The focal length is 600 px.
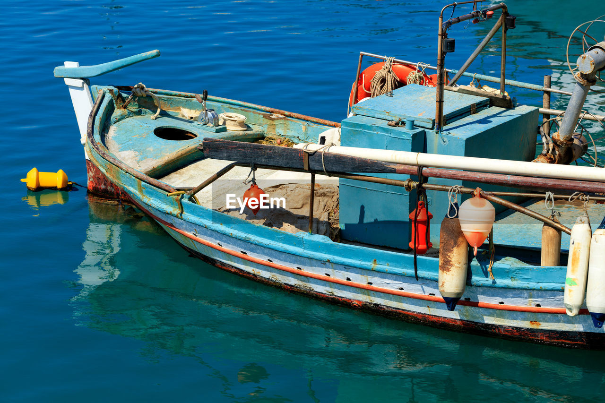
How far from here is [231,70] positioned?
18.3 m

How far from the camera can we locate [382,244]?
303 inches

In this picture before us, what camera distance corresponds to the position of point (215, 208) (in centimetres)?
907

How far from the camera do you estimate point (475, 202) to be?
600 centimetres

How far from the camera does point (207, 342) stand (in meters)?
7.41

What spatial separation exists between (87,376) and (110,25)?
1975cm

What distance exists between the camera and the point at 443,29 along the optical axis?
21.6ft

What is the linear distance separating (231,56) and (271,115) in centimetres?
922

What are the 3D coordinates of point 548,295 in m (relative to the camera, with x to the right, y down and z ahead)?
(2.54, 0.97, 6.26)

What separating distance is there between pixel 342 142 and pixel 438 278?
6.60 ft

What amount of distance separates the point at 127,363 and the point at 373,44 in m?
16.0

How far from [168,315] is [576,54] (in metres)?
16.5

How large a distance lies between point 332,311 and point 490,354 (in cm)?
202

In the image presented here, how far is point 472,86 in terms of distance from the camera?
8078 millimetres

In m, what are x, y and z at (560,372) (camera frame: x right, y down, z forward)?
(2.84, 1.88, 6.64)

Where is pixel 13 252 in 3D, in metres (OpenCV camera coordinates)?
(-4.55, 0.80, 9.51)

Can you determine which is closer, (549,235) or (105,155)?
(549,235)

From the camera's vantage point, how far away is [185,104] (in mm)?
11938

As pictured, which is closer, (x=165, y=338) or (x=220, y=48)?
(x=165, y=338)

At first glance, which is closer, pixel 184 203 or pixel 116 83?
pixel 184 203

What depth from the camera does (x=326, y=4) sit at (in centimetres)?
2636

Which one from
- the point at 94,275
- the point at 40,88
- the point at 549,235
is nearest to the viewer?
the point at 549,235

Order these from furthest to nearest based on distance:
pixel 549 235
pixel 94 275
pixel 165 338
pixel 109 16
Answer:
pixel 109 16 → pixel 94 275 → pixel 165 338 → pixel 549 235
